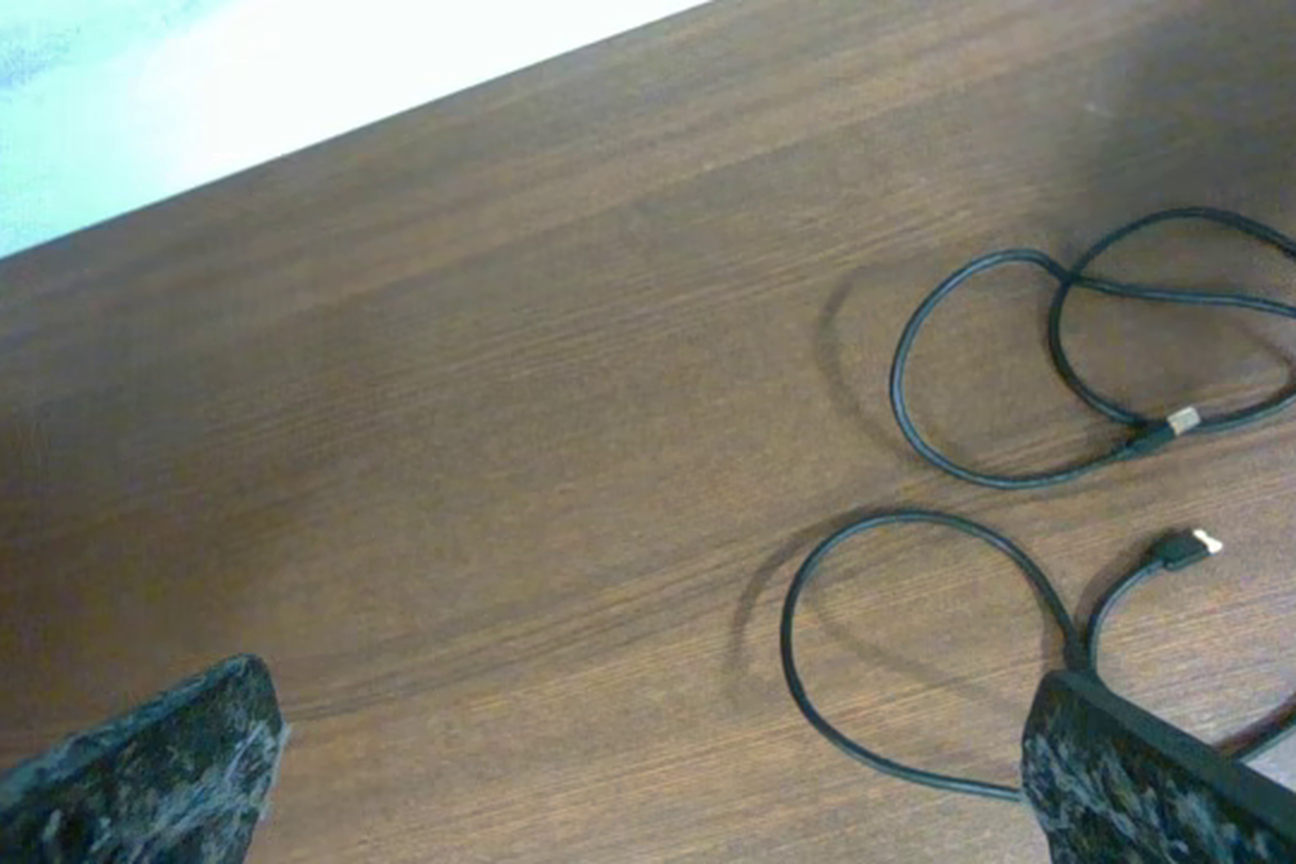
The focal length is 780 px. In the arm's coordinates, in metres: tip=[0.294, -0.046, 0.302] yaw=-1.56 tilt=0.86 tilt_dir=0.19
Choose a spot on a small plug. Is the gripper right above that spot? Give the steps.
Small plug: pixel (1184, 548)
Where the gripper would land: (788, 741)
Error right in the image ≈ 0.194 m
Error up in the image ≈ 0.088 m
Image right, in the arm's axes = (cos(yaw), sin(yaw)) = (cos(-1.56), sin(-1.56)) = (0.011, -1.000)
Image up, in the arm's axes = (-sin(yaw), cos(yaw)) = (1.000, 0.011)
Move = error right * image right + error up * image up = 0.194 * (0.011, -1.000) + 0.088 * (1.000, 0.011) = (0.090, -0.193) m
Target = tip + move = (0.294, -0.046) + (0.090, -0.193) = (0.384, -0.239) m
Length of the move = sqrt(0.090^2 + (-0.193)^2) = 0.213 m
Lined up (within 0.02 m)? 0.213 >= 0.02, so no
